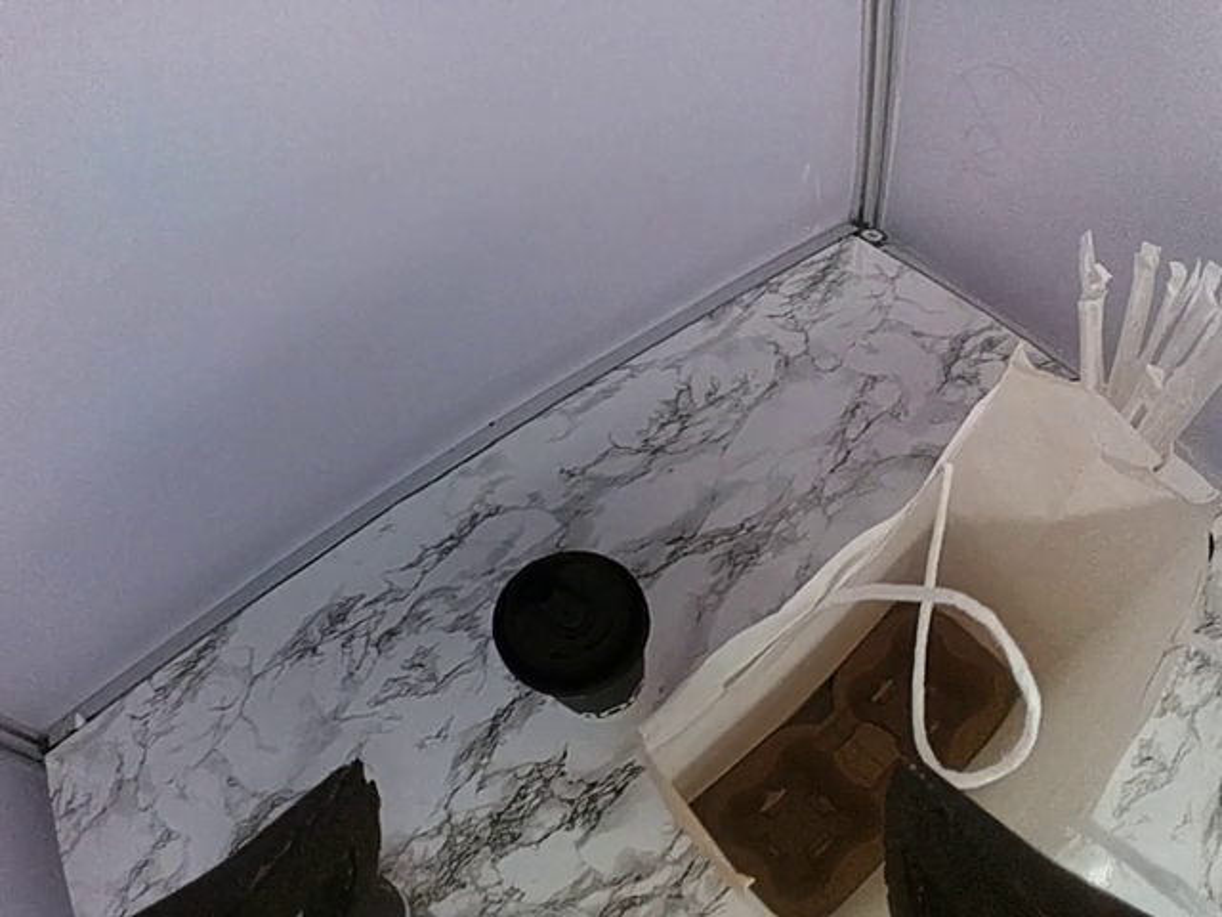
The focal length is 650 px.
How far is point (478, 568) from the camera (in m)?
0.52
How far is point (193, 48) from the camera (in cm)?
28.0
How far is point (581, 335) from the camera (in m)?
0.63
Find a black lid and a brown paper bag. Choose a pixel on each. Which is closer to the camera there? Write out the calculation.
Black lid: at (569, 619), depth ≈ 35.0 cm
Brown paper bag: at (1058, 530), depth ≈ 25.4 cm
Depths: 25.4 < 35.0
Closer: brown paper bag
